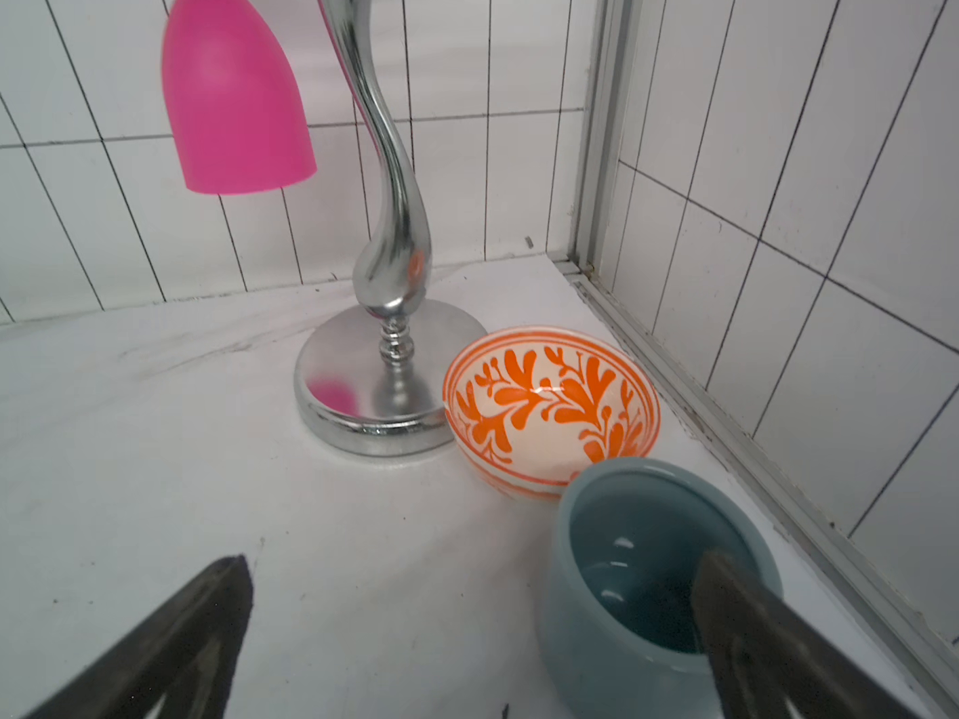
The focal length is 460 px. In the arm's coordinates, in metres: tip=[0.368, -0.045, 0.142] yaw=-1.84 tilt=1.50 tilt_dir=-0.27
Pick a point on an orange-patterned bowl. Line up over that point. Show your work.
Orange-patterned bowl: at (551, 404)
Spot straight below the gripper: below the image
Offset right in the image ~ 0.051 m
Offset up in the image ~ 0.166 m
Image right, in the arm's axes = (cos(yaw), sin(yaw)) = (cos(-1.84), sin(-1.84)) = (-0.266, -0.964)
Image up, in the arm's axes = (-sin(yaw), cos(yaw)) = (0.964, -0.266)
Move = offset right * image right + offset up * image up = 0.051 * (-0.266, -0.964) + 0.166 * (0.964, -0.266) = (0.146, -0.093) m
Target = tip + move = (0.368, -0.045) + (0.146, -0.093) = (0.514, -0.138) m
Distance to move = sqrt(0.146**2 + (-0.093)**2) = 0.173 m
Lined up before moving (within 0.02 m)? 0.173 >= 0.02, so no
